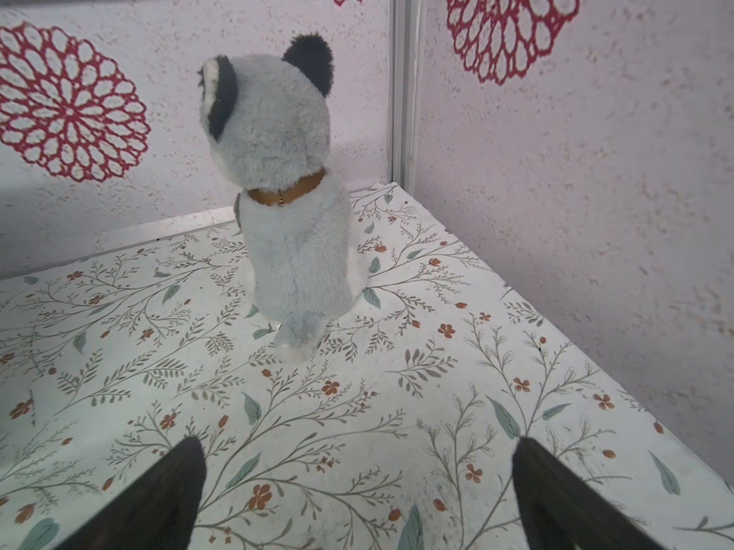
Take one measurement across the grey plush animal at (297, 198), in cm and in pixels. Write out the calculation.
Real span ≈ 11.0 cm
Opposite edges: (234, 209), (346, 191)
Apparent span = √((346 − 234)² + (209 − 191)²) = 113 px
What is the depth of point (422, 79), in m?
0.495
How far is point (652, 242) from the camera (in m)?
0.259
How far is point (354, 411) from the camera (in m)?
0.266
